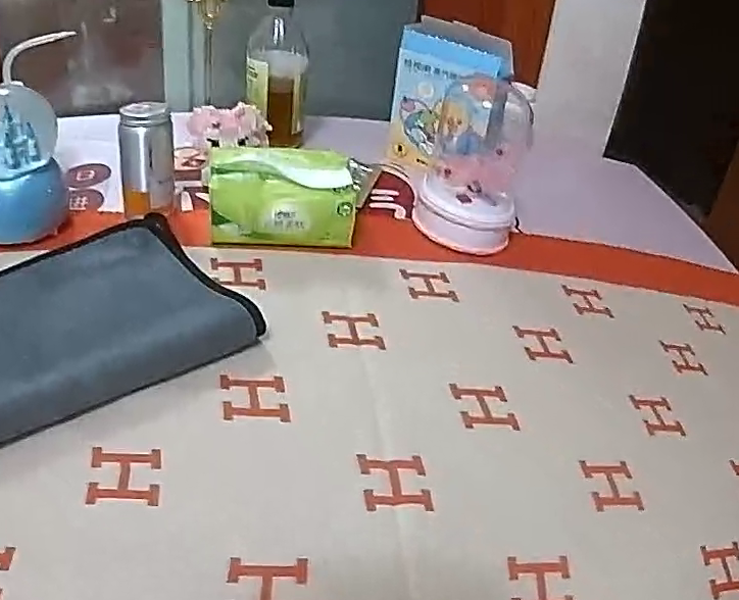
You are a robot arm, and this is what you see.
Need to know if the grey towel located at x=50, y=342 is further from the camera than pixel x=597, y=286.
No.
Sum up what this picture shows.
The picture shows a tabletop with a patterned cover, a dark-edged cloth on one side and assorted household items and ornaments toward the back.
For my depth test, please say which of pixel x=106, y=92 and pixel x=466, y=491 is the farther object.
Pixel x=106, y=92, it's more distant.
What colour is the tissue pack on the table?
The tissue pack is bright green.
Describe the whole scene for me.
A table is covered with a cream cloth that has a repeating letter H design and an orange border. A grey cloth with a black edge lies on the left. Along the back are a snow globe, a metal can, a pack of tissues, a bottle, a blue box and a clear dome on a pale base.
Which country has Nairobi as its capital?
Kenya
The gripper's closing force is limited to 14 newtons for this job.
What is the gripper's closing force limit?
The closing force limit is 14 newtons.
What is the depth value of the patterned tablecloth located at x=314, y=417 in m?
0.427 meters or so.
